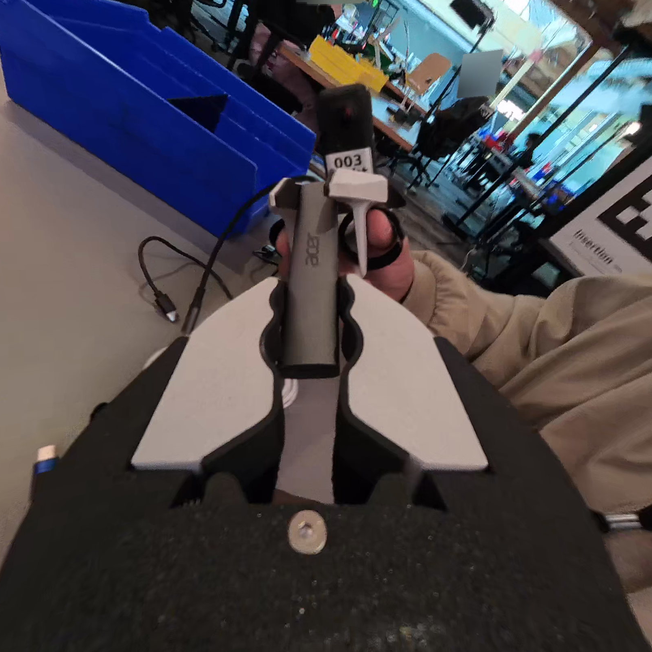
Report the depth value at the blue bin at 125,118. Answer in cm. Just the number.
28.8
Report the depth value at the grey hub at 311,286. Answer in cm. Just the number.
12.3
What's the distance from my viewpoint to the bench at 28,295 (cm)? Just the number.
21.3
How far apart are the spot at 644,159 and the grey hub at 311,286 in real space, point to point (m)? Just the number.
0.669
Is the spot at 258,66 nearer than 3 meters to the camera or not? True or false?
True.
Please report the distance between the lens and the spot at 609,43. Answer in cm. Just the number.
458.9
